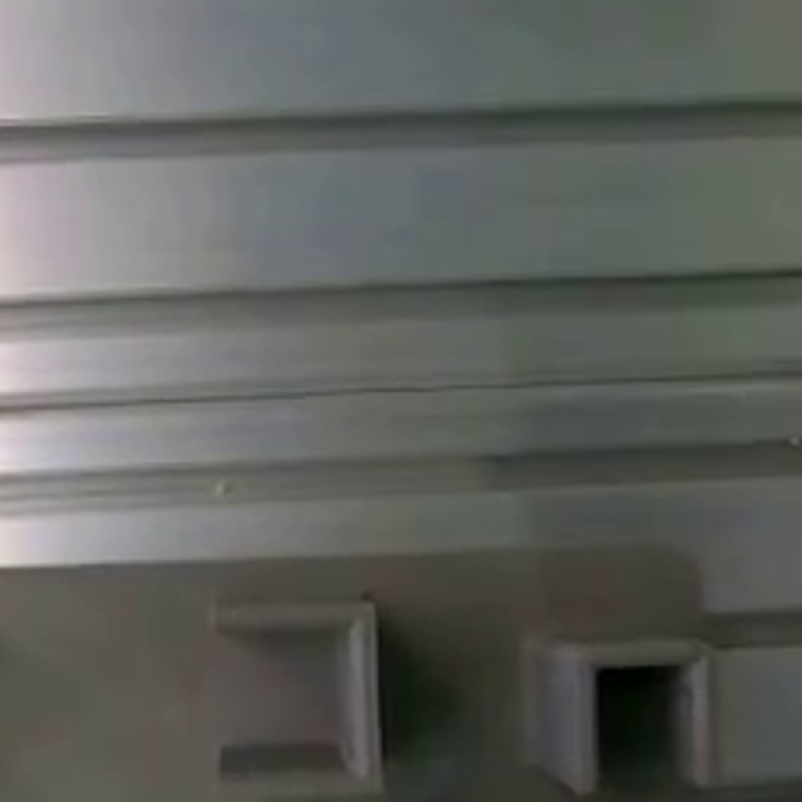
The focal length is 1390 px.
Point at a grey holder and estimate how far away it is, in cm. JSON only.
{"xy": [292, 663], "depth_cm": 31.3}
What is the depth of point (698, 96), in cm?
32.2
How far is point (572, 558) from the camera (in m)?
0.317
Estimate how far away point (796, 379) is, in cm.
32.5
